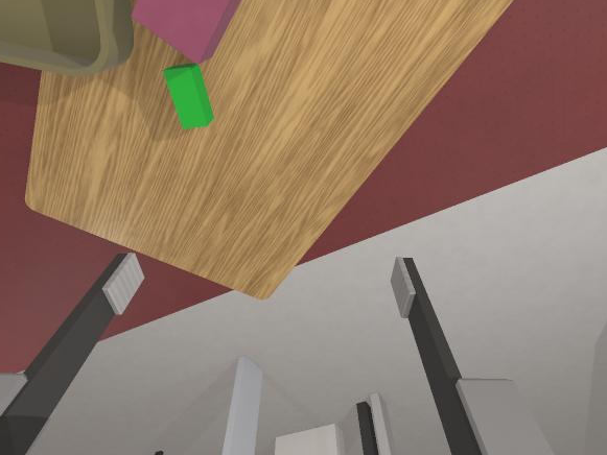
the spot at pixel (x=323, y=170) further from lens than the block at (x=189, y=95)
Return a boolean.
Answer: true
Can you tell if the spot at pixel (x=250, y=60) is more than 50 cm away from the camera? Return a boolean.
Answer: false
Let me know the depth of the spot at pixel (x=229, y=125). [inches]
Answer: About 15.3 in.
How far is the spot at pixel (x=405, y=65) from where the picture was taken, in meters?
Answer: Maybe 0.350 m.
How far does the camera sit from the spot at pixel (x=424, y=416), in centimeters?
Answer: Approximately 238.4 cm.
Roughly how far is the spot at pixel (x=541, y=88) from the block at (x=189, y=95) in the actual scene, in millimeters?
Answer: Close to 411 mm.
